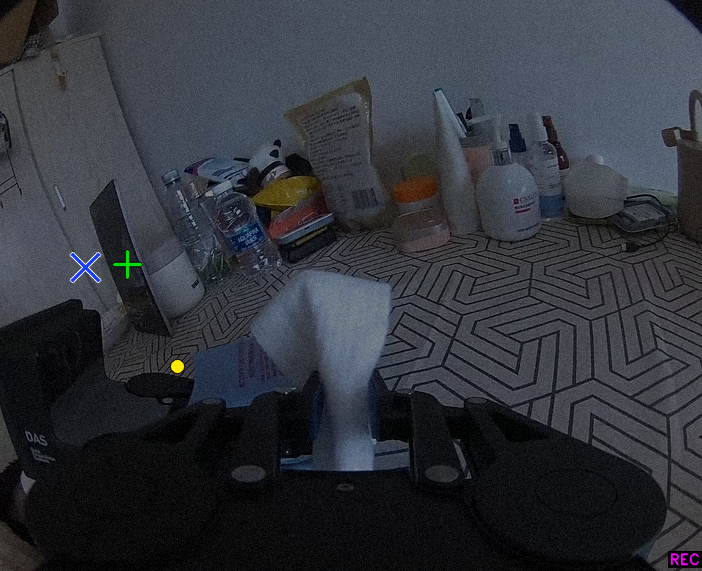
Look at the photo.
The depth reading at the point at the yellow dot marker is 0.36 m.
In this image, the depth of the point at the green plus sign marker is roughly 0.42 m.
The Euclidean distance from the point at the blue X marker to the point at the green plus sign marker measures 0.63 m.
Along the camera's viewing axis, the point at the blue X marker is 0.80 m out.
